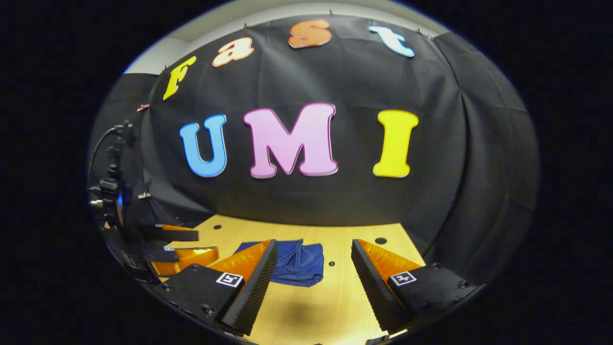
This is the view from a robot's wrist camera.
Operator: closer one? pixel (200, 112) / pixel (187, 184)
[A] pixel (200, 112) [B] pixel (187, 184)
Robot: [A] pixel (200, 112)
Operator: Quick one: depth of pixel (304, 75)?
[A] 95.9 cm [B] 22.8 cm [C] 46.8 cm
Robot: [C] 46.8 cm
Operator: Pixel (398, 120) is how far from the camera?
[A] 26.8 cm [B] 15.0 cm [C] 47.7 cm
Robot: [C] 47.7 cm
Operator: How much extra depth does pixel (392, 219) have over pixel (316, 62)?
[A] 2.9 cm [B] 19.7 cm [C] 10.4 cm [D] 5.5 cm
Robot: [B] 19.7 cm
